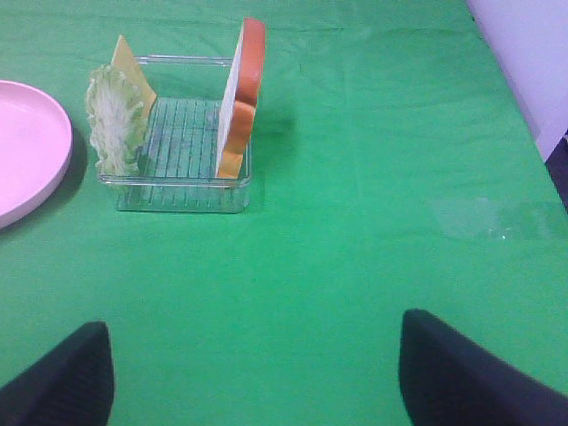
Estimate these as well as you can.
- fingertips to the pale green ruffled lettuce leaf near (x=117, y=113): 38.0 centimetres.
